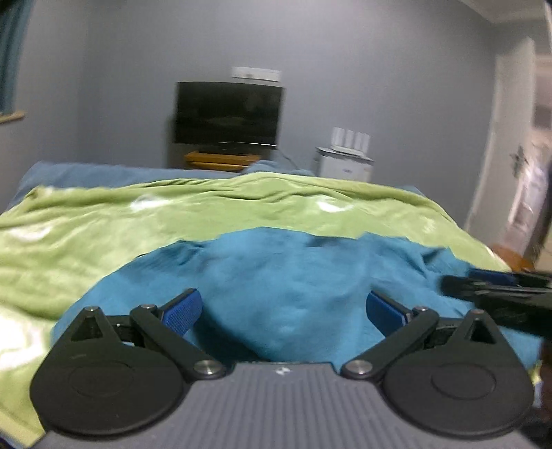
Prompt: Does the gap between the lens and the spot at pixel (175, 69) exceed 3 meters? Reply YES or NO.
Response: NO.

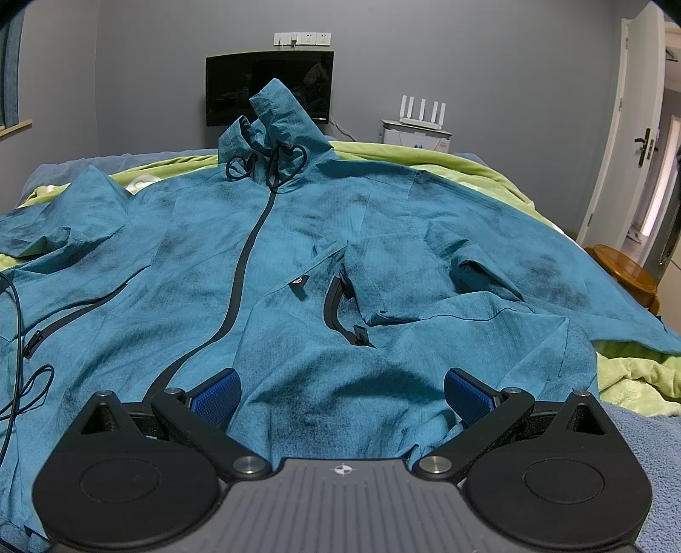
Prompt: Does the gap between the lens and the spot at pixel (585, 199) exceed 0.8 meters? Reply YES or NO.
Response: YES.

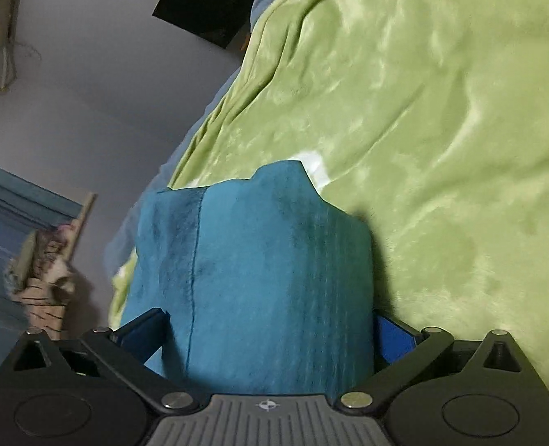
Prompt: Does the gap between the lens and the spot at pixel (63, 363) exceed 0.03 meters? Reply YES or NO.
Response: YES.

